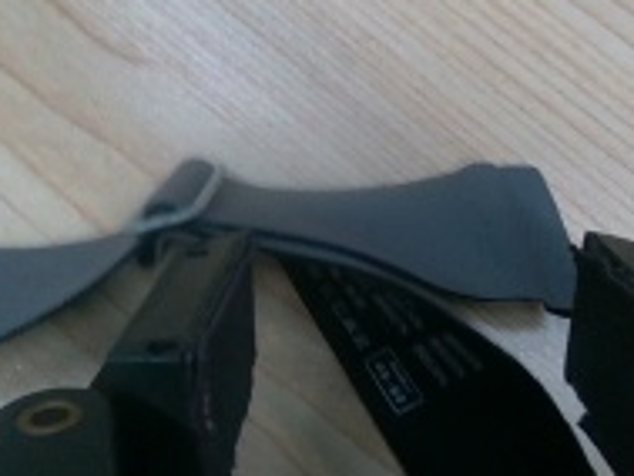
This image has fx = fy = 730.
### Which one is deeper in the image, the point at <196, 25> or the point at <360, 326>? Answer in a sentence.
That would be the point at <196, 25>.

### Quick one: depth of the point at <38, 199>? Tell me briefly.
Looks like 5.1 inches.

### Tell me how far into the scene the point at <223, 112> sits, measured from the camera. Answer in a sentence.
Its depth is about 5.4 inches.

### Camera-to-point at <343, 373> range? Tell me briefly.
4.7 inches.

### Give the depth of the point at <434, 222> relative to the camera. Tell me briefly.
Depth: 4.8 inches.

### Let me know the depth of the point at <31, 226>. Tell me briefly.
5.0 inches, roughly.

